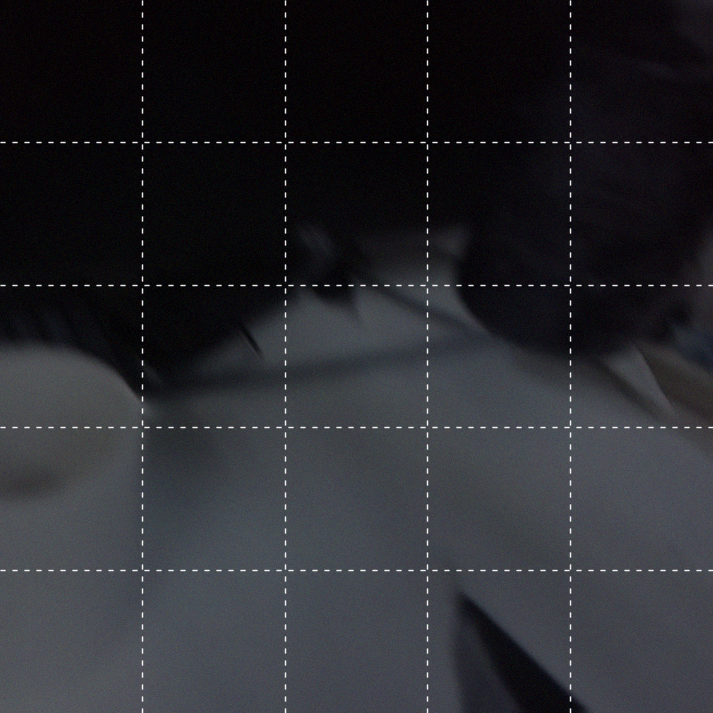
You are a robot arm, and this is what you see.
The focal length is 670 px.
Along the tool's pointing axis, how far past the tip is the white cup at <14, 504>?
Still 0.099 m.
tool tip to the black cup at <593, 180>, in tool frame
0.103 m to the right, 0.030 m up and 0.128 m forward, relative to the hand.
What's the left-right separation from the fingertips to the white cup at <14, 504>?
I'd say 0.069 m to the left.
